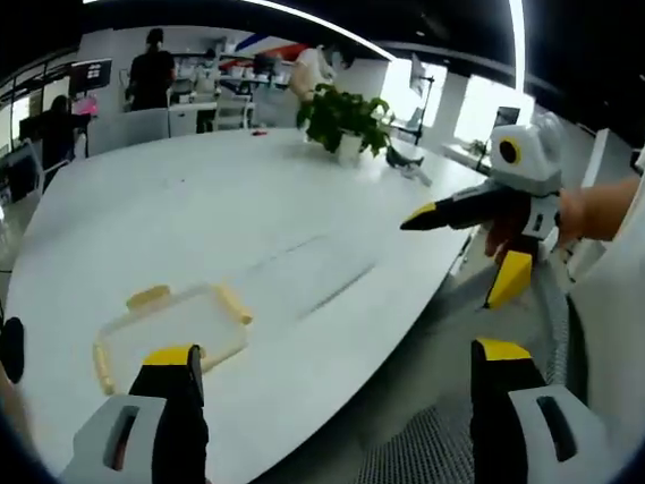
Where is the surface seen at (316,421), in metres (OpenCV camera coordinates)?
(-0.008, 0.169, 0.181)

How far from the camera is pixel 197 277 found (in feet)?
0.993

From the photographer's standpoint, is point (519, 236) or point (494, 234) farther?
point (494, 234)

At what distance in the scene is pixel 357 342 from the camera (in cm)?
26.5

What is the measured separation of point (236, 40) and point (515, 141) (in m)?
5.783

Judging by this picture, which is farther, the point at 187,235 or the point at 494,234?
the point at 187,235

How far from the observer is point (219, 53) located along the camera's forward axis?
3.342 m

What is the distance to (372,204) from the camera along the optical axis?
599mm

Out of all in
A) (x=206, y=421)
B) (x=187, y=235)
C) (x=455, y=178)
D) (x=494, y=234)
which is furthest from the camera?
(x=455, y=178)

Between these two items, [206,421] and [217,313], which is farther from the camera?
[217,313]

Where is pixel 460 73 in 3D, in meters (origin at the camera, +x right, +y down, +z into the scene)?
(3.040, -3.784, 3.720)

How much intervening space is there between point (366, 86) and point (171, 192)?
6067 mm

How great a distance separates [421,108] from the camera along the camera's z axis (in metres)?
1.943

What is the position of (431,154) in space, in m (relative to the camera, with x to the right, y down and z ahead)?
(0.830, -0.670, 1.627)

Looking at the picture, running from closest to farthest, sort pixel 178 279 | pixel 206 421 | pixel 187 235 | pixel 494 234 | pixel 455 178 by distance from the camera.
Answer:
pixel 206 421 < pixel 494 234 < pixel 178 279 < pixel 187 235 < pixel 455 178

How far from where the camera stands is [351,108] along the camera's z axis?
29.81 inches

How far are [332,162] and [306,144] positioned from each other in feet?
0.928

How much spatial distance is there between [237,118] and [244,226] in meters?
2.921

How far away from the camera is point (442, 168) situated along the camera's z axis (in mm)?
1262

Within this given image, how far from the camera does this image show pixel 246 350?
23.3cm

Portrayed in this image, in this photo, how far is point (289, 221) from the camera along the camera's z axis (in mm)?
465

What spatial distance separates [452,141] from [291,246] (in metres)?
5.444

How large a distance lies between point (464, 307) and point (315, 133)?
2.567 ft
